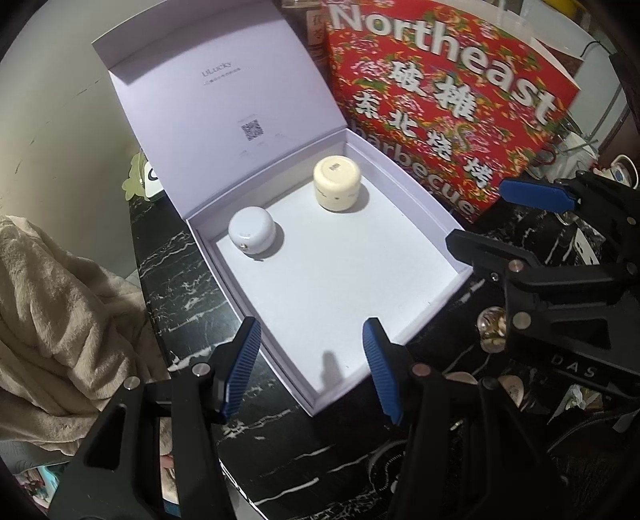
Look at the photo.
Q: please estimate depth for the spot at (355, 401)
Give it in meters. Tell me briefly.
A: Close to 0.211 meters.
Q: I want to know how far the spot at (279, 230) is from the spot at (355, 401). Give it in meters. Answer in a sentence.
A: I'd say 0.205 meters.
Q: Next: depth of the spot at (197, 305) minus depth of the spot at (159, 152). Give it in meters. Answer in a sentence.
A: The spot at (197, 305) is farther by 0.055 meters.
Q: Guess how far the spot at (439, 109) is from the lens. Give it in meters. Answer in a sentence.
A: The depth is 0.186 meters.
